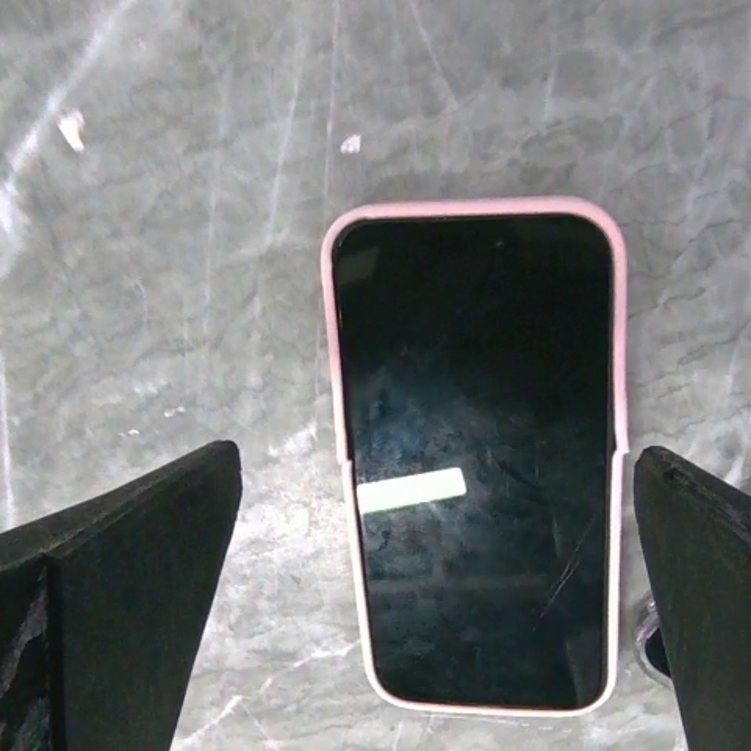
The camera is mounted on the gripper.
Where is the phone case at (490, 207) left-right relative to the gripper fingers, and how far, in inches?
0.5 inches to the right.
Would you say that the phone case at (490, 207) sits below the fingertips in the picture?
No.
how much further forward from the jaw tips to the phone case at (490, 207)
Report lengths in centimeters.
5.5 centimeters.
